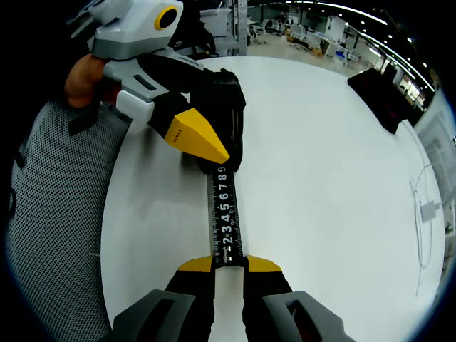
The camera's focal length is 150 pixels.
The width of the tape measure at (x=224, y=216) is 2.3 centimeters.
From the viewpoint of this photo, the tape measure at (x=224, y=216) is 12.0 centimeters away.
